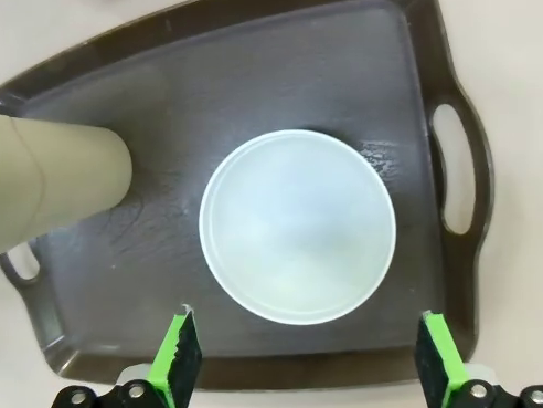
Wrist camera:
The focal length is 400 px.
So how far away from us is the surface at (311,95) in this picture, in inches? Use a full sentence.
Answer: The z-distance from the camera to the surface at (311,95) is 10.5 in.
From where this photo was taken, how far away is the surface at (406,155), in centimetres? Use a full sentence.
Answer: Looking through the camera, the surface at (406,155) is about 25.7 cm away.
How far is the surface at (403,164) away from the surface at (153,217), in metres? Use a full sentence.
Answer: The vector from the surface at (403,164) to the surface at (153,217) has a length of 0.190 m.
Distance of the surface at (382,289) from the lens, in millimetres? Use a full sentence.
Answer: The surface at (382,289) lies at roughly 274 mm from the camera.
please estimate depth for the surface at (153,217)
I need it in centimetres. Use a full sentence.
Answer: Relative to the camera, the surface at (153,217) sits at a depth of 30.6 cm.
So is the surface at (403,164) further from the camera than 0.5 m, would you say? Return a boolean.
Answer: False
